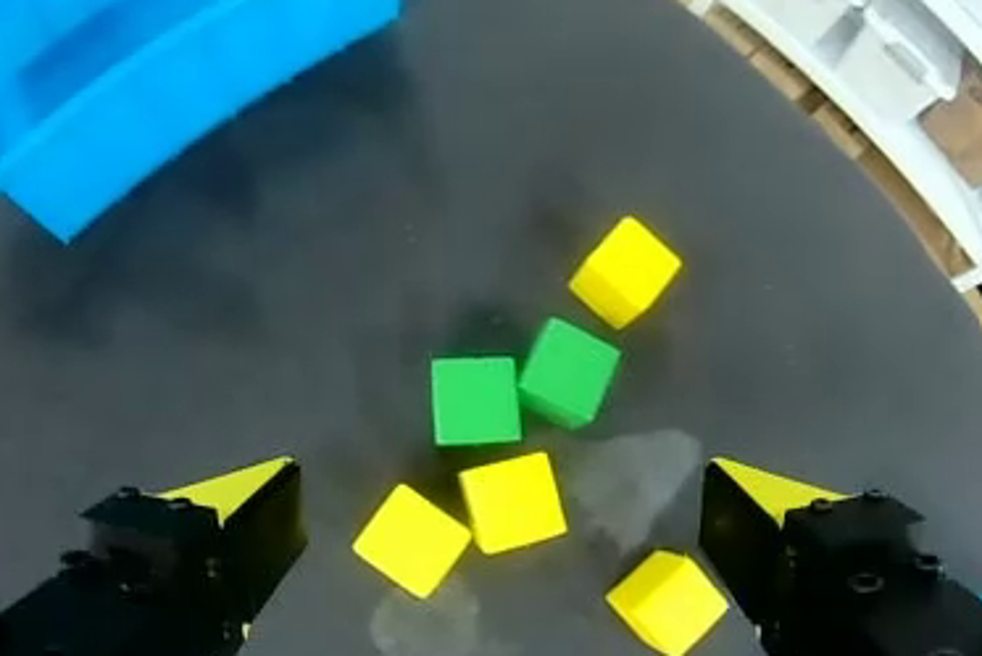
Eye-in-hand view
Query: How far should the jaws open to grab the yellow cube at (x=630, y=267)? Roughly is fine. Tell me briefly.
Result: I'd say 4cm.
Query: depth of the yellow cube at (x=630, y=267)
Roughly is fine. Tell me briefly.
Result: Its depth is about 22cm.
